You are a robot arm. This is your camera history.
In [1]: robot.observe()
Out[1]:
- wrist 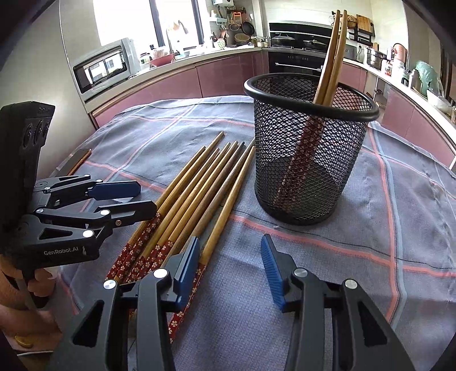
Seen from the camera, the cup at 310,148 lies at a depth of 8.3 cm.
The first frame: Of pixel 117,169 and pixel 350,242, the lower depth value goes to pixel 350,242.
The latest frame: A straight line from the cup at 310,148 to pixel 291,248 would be 7.2 cm long.
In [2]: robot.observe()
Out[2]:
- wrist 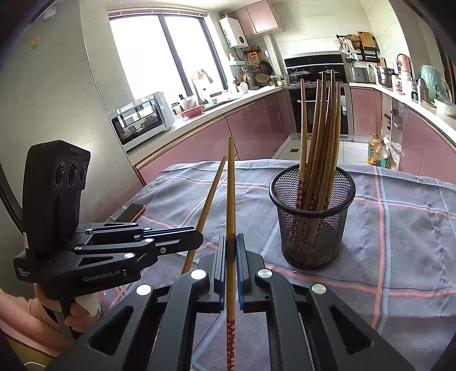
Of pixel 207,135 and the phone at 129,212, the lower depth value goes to the phone at 129,212.
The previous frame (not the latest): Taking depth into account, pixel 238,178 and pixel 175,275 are 11.3 cm apart.
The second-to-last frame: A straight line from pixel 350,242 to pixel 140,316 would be 14.2 cm long.
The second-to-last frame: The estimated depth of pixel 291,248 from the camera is 11.8 cm.
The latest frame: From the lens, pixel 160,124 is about 90.2 cm away.
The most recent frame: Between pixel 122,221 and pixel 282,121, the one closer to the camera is pixel 122,221.
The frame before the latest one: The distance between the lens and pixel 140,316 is 4.8 cm.
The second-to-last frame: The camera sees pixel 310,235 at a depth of 12.2 cm.
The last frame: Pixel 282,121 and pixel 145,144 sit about 179.1 cm from each other.
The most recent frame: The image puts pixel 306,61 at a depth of 172.2 cm.
